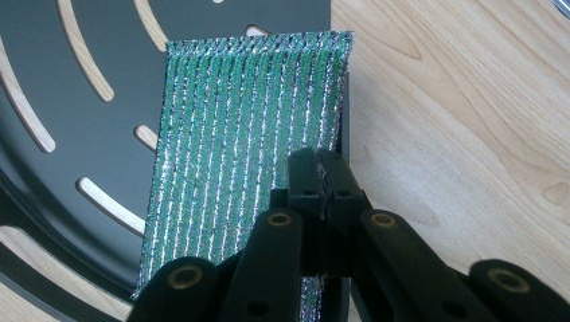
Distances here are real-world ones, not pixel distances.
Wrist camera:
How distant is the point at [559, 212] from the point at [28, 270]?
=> 25.7 cm.
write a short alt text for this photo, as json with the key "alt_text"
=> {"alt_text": "a black gripper over a green and silver striped pad on a dark slotted tray, on a light wood-grain surface"}
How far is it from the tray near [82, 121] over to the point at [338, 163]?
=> 14.0 cm.
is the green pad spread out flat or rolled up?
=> it's spread out flat.
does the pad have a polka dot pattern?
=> no, it has stripes.
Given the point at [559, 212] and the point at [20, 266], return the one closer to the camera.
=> The point at [20, 266].
